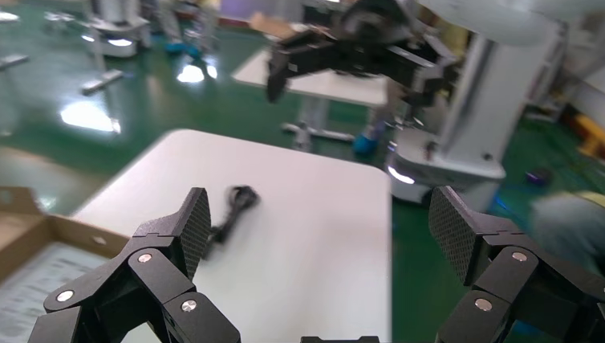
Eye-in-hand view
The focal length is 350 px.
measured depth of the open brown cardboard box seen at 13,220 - 0.541 m
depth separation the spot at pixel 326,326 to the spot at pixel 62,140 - 1.553 m
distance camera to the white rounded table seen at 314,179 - 0.751 m
